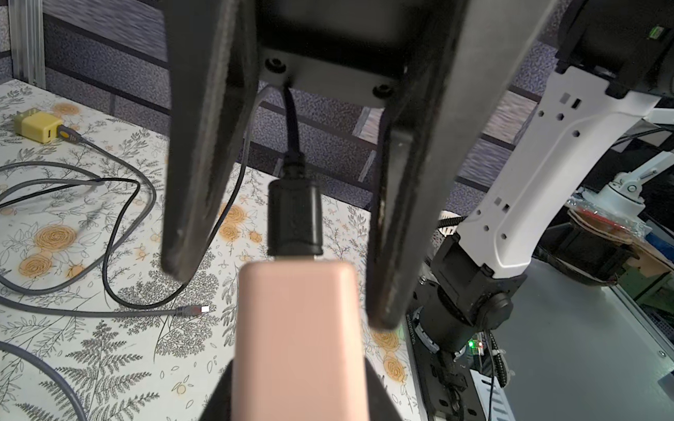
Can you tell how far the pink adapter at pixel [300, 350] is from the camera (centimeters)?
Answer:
6.4 centimeters
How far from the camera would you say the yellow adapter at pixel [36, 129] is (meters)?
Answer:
0.435 meters
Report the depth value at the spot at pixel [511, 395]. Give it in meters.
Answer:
0.490 meters
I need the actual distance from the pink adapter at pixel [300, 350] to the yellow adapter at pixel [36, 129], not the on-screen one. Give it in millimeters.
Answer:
573 millimeters
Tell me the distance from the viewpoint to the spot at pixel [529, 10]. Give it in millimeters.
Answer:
73 millimeters
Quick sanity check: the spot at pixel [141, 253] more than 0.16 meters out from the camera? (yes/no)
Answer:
yes
